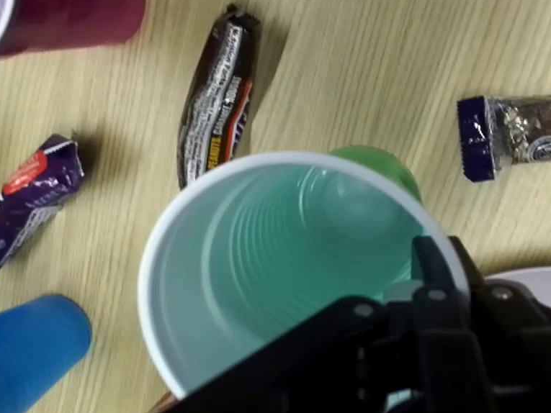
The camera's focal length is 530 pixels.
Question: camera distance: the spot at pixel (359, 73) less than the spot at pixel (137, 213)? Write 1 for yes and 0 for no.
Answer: 1

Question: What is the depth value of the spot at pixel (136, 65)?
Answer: 35.5 centimeters or so.

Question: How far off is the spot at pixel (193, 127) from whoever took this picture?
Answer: About 31.8 centimeters from the camera.

